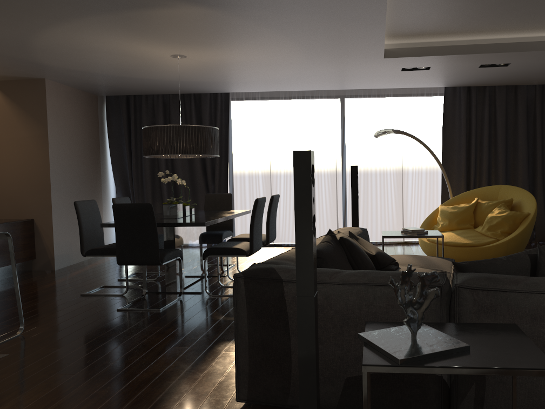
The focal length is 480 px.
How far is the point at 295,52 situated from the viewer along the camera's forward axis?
5.08m

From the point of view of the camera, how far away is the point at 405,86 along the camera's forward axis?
7.03m

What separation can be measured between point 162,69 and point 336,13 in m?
2.78

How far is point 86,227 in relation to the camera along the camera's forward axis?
515cm

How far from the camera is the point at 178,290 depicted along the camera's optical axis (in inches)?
199

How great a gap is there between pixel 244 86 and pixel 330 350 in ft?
17.9

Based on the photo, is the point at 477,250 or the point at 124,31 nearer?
the point at 124,31

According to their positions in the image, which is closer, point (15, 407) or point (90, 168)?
point (15, 407)

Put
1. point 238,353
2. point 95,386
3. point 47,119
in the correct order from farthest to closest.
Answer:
point 47,119, point 95,386, point 238,353

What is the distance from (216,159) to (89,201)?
112 inches

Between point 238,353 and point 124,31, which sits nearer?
point 238,353

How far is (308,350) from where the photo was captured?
1.91m

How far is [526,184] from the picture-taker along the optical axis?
7.10 meters

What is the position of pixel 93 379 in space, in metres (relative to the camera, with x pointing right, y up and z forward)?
(-1.05, -1.03, 2.95)

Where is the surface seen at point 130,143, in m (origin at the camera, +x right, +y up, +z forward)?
(-2.31, 0.99, 8.08)

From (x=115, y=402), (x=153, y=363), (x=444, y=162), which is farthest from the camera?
(x=444, y=162)

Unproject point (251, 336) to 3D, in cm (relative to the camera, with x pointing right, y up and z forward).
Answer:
(-10, -65, 238)

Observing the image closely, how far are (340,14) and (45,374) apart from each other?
334cm

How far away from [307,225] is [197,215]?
3600 mm

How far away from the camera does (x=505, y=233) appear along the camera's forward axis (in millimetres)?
5179

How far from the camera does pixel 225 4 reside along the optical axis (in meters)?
3.69

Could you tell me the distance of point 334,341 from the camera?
219 centimetres

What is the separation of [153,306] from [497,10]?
13.9 ft
